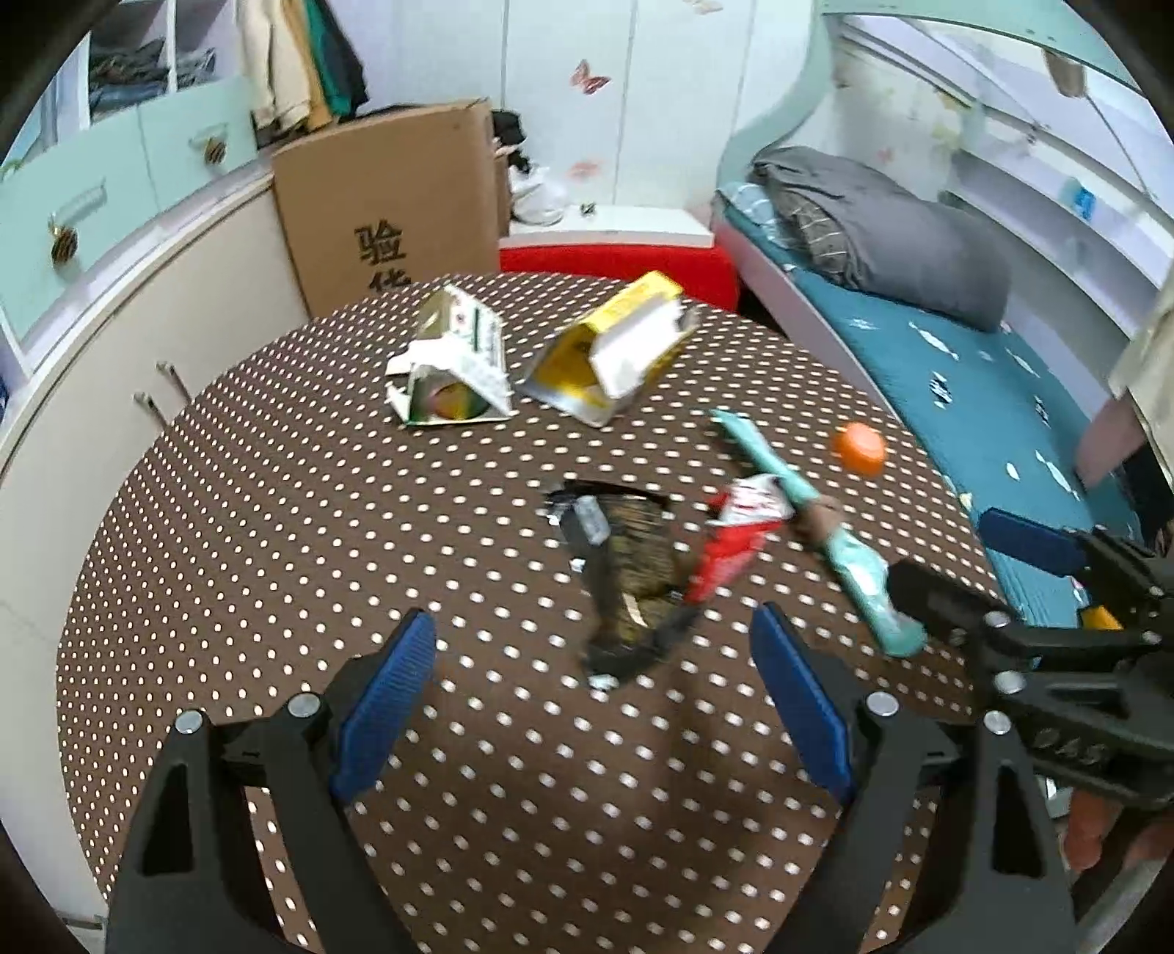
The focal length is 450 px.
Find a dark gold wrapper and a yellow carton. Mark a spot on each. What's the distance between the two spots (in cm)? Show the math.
Dark gold wrapper: at (624, 558), depth ~ 16.1 cm
Yellow carton: at (617, 353), depth ~ 20.4 cm
Gap across the image ~ 8.8 cm
Depth gap = 20.4 - 16.1 = 4.3 cm
Straight-line distance = sqrt(gap across the image**2 + depth gap**2) = sqrt(8.8**2 + 4.3**2) = 9.8 cm
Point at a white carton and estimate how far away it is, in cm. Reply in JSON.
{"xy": [456, 360], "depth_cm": 19.7}
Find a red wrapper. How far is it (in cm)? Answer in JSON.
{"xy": [734, 544], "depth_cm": 16.0}
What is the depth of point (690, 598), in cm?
16.2
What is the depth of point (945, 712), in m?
0.134
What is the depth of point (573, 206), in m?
1.346
